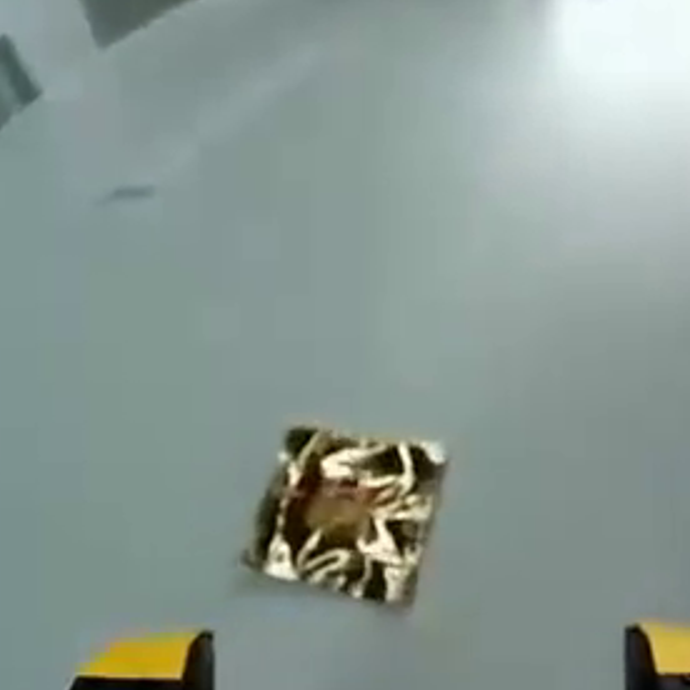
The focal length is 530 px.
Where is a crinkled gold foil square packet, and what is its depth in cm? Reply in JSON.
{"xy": [346, 506], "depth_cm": 19.2}
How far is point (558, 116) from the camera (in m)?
0.317
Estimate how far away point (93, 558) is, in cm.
19.2
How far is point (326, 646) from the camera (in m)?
0.166
